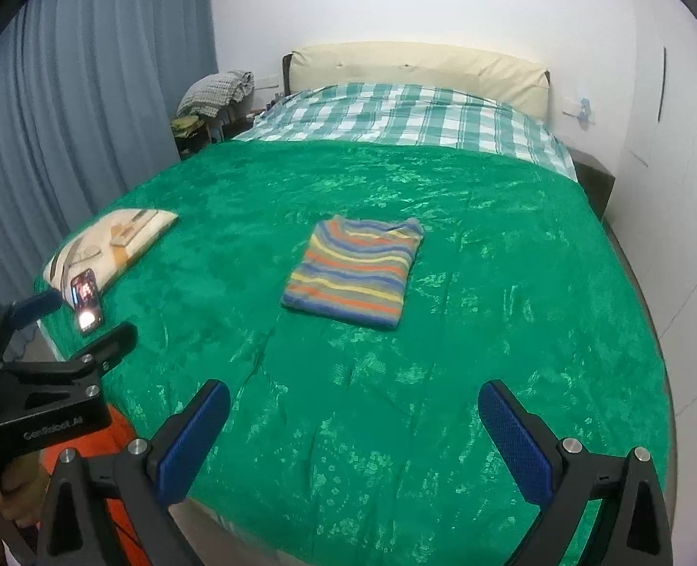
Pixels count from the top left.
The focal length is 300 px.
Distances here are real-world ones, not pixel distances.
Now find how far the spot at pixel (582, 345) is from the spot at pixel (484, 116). approx. 1.291 metres
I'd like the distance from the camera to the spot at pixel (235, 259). approx. 0.569 metres
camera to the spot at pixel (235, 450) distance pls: approx. 0.301 metres
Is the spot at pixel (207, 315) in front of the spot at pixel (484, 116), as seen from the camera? yes
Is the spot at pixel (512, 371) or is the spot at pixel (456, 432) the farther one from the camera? the spot at pixel (512, 371)
